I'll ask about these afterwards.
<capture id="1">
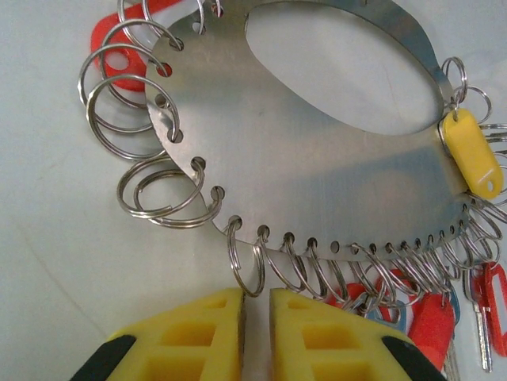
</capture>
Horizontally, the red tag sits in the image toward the right.
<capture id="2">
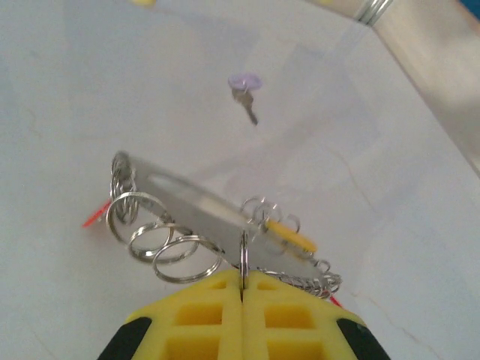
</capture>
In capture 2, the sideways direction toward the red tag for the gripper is left.
